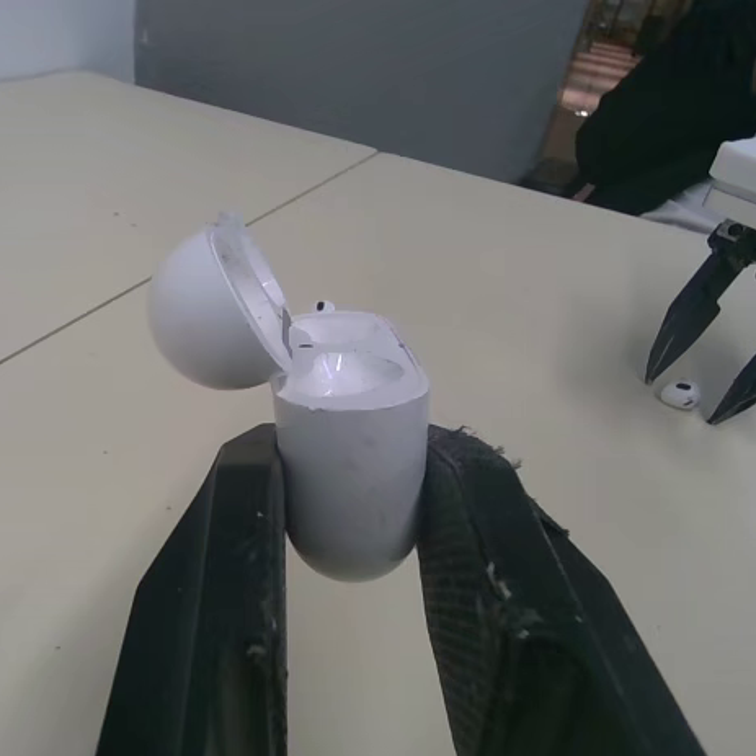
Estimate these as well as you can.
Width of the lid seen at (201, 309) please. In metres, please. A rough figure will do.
0.02
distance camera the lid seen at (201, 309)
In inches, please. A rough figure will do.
3
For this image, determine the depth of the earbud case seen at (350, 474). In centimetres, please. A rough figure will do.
8
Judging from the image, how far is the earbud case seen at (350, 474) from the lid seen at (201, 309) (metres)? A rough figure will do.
0.03
